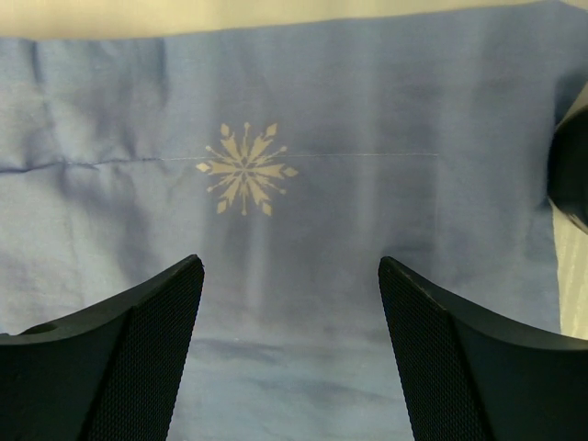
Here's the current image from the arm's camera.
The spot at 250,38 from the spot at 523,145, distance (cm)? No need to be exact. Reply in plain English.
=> 11 cm
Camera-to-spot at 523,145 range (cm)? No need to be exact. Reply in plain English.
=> Estimated at 13 cm.
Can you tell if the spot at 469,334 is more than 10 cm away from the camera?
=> No.
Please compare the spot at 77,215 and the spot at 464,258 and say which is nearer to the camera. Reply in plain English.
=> Closer: the spot at 464,258
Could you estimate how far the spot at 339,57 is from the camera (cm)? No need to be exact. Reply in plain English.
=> The depth is 13 cm.
